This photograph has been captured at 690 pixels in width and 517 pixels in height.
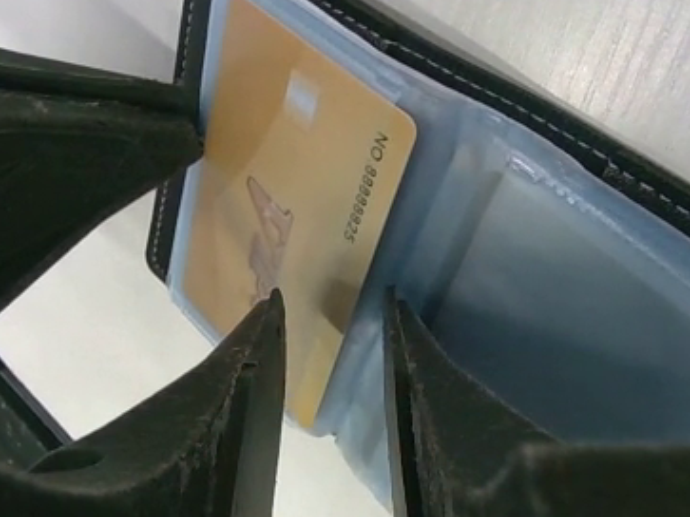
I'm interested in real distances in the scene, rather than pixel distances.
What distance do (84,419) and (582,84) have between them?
24.8cm

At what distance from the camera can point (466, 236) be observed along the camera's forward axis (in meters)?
0.13

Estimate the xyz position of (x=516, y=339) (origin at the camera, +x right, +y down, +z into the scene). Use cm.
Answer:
(3.0, 1.4, 13.1)

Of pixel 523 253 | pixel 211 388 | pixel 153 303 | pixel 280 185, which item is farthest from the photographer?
pixel 153 303

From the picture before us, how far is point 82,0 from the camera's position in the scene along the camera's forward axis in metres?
0.20

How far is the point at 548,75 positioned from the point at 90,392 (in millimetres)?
226

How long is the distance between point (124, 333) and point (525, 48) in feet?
0.57

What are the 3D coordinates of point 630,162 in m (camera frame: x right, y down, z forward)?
(0.044, -0.015, 0.112)

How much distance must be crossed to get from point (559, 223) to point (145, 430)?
0.07 m

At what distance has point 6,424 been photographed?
36.9 cm

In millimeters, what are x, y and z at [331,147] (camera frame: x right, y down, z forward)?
(-2, -22, 143)

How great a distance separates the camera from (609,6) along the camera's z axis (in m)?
0.11

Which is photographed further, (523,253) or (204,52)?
(204,52)

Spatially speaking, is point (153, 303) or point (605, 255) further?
point (153, 303)

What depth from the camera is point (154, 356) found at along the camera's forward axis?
0.24 meters

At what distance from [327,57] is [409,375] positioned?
6.4 centimetres

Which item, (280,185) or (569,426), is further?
(280,185)

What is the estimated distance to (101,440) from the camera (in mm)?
84

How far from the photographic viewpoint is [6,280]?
16.3 centimetres

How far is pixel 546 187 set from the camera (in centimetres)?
11.7

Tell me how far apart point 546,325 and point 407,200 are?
0.03m

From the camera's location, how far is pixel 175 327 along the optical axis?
0.23m

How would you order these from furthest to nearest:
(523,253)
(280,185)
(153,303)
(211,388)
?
1. (153,303)
2. (280,185)
3. (523,253)
4. (211,388)
